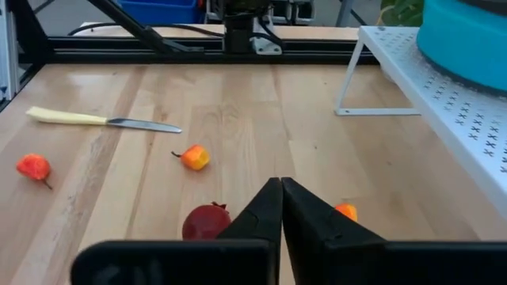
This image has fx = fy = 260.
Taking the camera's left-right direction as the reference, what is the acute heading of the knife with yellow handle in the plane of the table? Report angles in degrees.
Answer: 3
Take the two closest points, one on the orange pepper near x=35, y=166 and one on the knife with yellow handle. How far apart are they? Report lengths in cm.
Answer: 7.8
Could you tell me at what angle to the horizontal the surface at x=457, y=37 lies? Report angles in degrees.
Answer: 68
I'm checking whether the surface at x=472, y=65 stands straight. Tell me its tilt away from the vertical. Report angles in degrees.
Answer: 10
